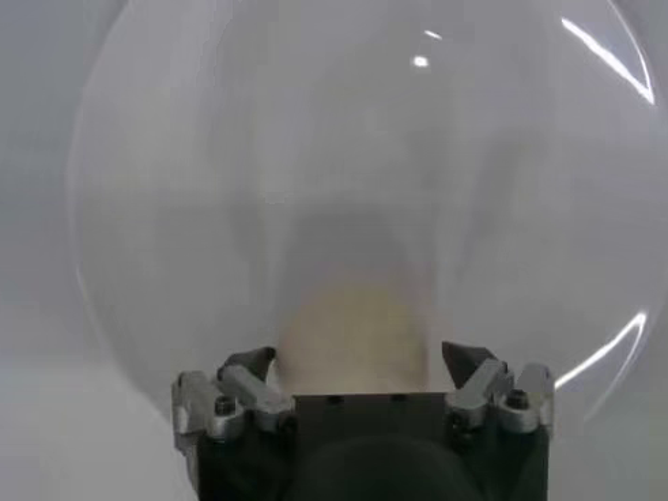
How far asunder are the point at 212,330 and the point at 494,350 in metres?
0.158

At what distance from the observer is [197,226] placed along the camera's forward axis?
242 mm

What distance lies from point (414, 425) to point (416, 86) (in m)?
0.185

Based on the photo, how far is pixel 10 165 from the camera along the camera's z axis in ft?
0.811

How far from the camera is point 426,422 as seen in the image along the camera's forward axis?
150mm

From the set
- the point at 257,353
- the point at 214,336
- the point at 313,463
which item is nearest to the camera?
the point at 313,463

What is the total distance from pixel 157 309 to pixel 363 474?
6.00 inches

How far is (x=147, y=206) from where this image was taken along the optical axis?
0.234m

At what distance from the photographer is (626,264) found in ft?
0.809

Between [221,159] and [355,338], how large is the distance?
120 mm

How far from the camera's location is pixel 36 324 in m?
0.245

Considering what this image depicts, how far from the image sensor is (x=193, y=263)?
0.789 ft

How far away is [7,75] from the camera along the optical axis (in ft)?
0.815

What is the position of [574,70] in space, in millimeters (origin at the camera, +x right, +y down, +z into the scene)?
(136, -102, 250)

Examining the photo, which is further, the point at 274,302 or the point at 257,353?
the point at 274,302

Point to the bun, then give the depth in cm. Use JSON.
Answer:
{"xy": [351, 334], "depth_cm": 23.1}

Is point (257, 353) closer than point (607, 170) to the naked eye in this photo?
Yes

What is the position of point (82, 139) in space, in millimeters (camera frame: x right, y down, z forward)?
(-123, -54, 222)
